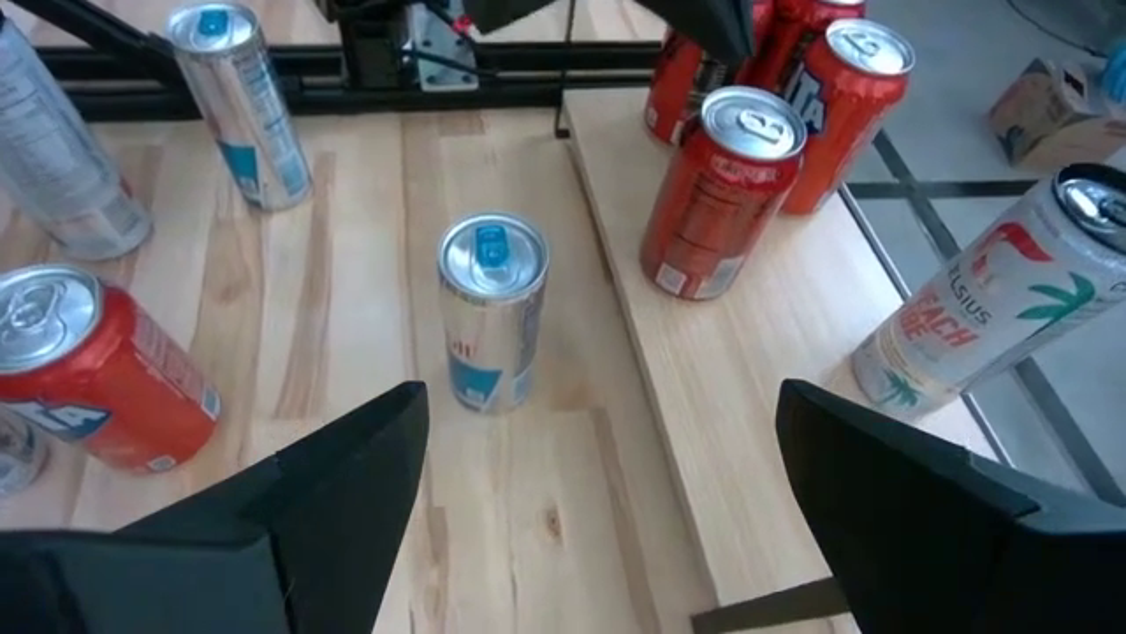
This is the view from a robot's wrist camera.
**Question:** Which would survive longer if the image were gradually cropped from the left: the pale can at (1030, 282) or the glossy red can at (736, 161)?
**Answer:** The pale can

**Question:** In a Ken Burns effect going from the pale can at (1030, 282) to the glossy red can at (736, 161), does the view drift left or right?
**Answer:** Left

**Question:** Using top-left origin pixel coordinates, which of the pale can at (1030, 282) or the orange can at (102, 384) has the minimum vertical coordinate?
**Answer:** The pale can

